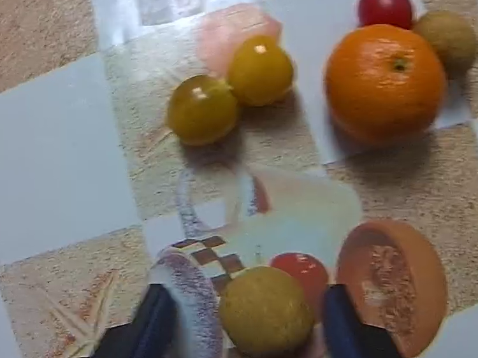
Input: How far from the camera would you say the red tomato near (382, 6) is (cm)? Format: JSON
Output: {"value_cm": 11.8}
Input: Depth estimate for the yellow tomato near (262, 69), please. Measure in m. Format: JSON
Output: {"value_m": 0.116}
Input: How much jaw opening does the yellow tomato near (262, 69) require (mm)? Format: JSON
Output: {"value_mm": 21}
